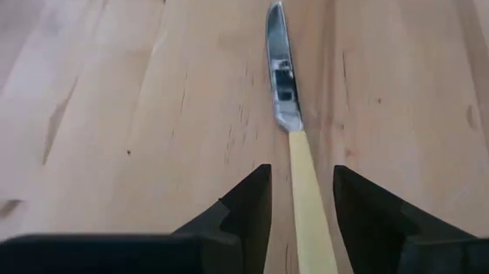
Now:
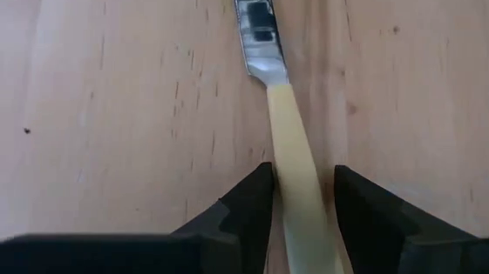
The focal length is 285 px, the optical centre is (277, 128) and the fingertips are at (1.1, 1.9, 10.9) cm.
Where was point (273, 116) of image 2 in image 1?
[292, 153]
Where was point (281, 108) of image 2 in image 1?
[298, 147]
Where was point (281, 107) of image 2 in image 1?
[298, 146]
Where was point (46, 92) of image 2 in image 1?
[144, 127]
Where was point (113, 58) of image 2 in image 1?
[189, 107]
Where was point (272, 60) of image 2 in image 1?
[292, 114]
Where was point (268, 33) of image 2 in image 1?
[290, 94]
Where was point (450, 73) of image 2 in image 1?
[416, 131]
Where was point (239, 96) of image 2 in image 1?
[271, 140]
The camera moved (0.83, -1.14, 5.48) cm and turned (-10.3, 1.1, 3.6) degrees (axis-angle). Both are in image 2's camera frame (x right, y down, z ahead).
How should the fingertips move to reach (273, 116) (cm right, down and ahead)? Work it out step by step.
In image 1: (292, 153)
Lens distortion: small, but the shift is too small to rely on once the turn is undone
Depth ≈ 10.8 cm
Right of the camera = (x − centre x) × depth ÷ focal length = (273 − 277) × 10.8 ÷ 285 = -0.2 cm
Down from the camera = (y − centre y) × depth ÷ focal length = (116 − 128) × 10.8 ÷ 285 = -0.5 cm
From the fingertips = (right, down, depth) − fingertips = (-0.2, -0.5, 10.8) − (1.1, 1.9, 10.9) = (-1.3, -2.4, -0.1) cm
If I closed now, would that point be between the fingertips? no
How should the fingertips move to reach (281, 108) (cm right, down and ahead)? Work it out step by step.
In image 1: (298, 147)
Lens distortion: small, but the shift is too small to rely on once the turn is undone
Depth ≈ 10.8 cm
Right of the camera = (x − centre x) × depth ÷ focal length = (281 − 277) × 10.8 ÷ 285 = 0.2 cm
Down from the camera = (y − centre y) × depth ÷ focal length = (108 − 128) × 10.8 ÷ 285 = -0.8 cm
From the fingertips = (right, down, depth) − fingertips = (0.2, -0.8, 10.8) − (1.1, 1.9, 10.9) = (-0.9, -2.7, -0.1) cm
If I closed now, would that point be between the fingertips? no
